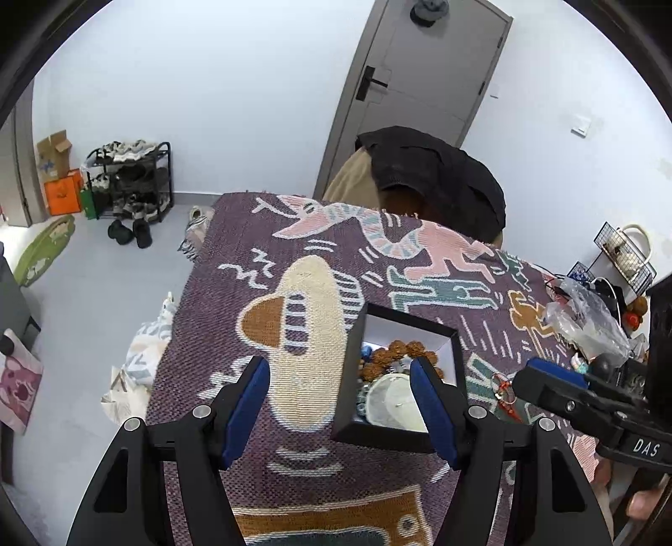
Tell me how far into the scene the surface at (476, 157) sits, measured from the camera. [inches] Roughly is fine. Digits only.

52

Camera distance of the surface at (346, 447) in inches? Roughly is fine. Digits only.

8

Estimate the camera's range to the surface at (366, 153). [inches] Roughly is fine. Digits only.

23

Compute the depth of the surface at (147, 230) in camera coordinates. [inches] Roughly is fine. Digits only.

48

